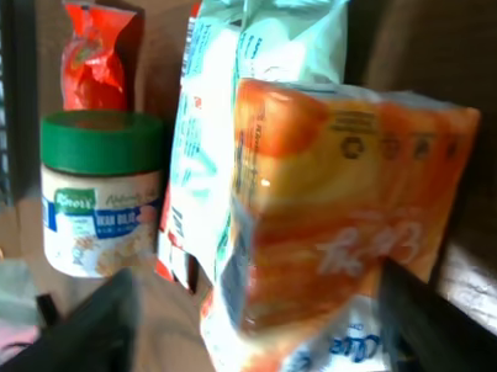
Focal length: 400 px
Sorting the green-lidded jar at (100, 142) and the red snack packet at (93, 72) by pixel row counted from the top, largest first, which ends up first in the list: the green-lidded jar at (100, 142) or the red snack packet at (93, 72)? The green-lidded jar
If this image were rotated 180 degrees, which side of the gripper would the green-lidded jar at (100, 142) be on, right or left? Right
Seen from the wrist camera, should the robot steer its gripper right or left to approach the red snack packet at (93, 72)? Left
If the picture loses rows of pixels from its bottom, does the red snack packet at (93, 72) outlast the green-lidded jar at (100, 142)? Yes
